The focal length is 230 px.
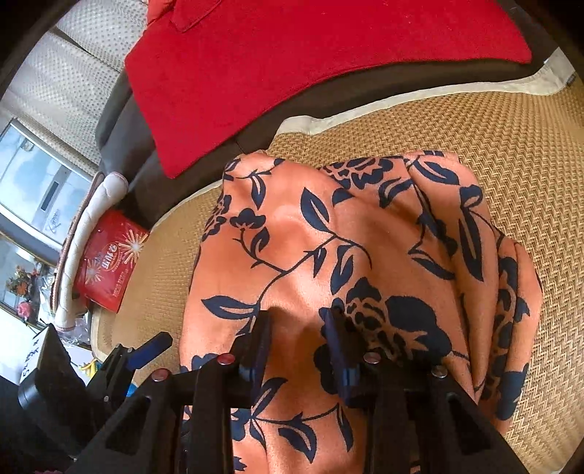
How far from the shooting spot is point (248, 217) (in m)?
0.15

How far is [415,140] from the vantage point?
18.7cm

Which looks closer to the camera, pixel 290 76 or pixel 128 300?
pixel 290 76

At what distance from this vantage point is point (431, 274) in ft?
0.29

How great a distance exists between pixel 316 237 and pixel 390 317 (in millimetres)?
60

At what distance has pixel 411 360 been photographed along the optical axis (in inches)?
2.92

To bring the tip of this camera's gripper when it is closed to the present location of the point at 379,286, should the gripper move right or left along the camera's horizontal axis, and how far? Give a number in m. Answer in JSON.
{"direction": "right", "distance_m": 0.035}

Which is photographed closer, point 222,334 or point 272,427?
point 272,427

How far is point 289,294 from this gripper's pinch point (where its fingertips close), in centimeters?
2.3

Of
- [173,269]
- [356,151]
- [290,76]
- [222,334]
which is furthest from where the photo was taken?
[173,269]

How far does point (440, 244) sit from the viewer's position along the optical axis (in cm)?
9.6

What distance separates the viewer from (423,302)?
0.08m

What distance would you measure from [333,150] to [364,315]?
8.81 inches

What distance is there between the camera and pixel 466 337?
0.240ft

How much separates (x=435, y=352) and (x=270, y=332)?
74 mm

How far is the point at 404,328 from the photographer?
80mm

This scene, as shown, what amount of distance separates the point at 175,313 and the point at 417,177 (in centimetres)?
35.4

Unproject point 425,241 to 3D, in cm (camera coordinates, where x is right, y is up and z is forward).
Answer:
(6.4, 0.7, 9.8)

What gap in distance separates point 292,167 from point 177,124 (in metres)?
0.47

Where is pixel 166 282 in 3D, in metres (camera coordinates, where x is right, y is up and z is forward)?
(-0.241, -0.049, 0.370)

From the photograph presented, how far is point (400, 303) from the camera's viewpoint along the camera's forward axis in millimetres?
84

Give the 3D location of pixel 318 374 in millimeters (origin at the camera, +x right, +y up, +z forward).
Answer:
(10, -53, 90)

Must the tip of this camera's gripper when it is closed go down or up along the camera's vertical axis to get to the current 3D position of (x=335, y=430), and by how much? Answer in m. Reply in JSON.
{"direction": "down", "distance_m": 0.037}

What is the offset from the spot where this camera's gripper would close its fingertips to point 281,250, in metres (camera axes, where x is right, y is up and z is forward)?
(-0.009, 0.040, 0.000)

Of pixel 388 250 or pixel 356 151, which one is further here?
pixel 356 151

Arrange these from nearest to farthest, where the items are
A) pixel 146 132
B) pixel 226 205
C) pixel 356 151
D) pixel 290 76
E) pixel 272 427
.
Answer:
pixel 272 427
pixel 226 205
pixel 356 151
pixel 290 76
pixel 146 132

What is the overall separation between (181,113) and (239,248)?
1.574 feet
